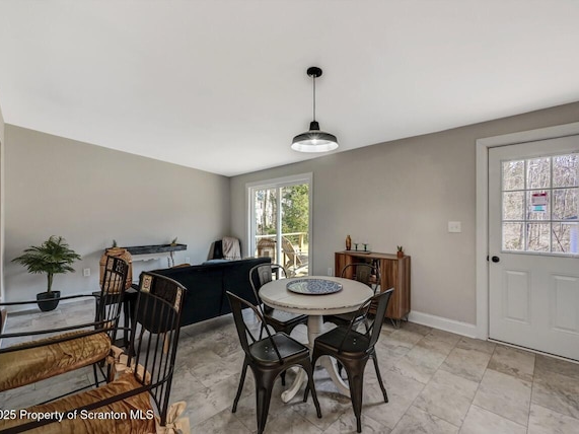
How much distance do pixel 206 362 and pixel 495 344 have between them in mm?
2887

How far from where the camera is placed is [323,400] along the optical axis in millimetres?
1916

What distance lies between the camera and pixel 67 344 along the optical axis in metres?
1.70

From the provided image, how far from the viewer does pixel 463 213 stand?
9.36 ft

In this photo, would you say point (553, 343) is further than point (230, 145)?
No

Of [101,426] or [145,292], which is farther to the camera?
[145,292]

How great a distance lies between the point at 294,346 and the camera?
1.78 m

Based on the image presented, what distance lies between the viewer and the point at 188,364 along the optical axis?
2.45 m

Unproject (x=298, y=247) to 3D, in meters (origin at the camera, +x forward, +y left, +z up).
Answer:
(4.89, -0.18, -0.57)

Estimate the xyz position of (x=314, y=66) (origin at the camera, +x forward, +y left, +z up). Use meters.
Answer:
(2.06, -0.20, 1.17)

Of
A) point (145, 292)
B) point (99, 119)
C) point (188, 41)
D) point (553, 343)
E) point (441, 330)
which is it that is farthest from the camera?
point (99, 119)

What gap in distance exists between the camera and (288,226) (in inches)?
201

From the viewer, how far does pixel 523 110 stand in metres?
2.41

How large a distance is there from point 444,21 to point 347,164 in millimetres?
2455

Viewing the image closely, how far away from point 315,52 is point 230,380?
8.54ft

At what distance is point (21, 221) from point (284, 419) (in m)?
4.78

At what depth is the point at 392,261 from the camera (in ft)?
10.2

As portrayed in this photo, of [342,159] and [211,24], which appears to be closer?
[211,24]

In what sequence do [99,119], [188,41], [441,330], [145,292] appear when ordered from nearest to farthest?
[145,292]
[188,41]
[441,330]
[99,119]

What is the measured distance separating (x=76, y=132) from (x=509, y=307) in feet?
19.9

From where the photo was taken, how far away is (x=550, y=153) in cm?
236

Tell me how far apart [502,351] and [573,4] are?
2.77 m

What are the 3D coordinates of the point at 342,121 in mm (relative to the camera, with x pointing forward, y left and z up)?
(2950, -597, 1073)
